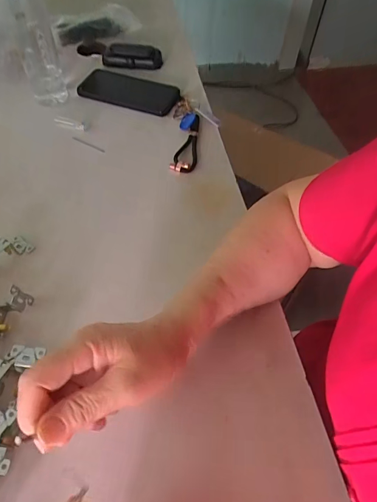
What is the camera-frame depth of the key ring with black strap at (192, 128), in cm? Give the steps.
Edge pixels: (205, 110), (171, 169)
Physical size parallel to the image plane ≈ 10.9 cm
Size in the image = √((205 − 171)² + (169 − 110)²) = 68 px
Focal length ≈ 370 px
Depth = focal length × physical size ÷ size in the image = 370 × 10.9 ÷ 68 = 59.3 cm
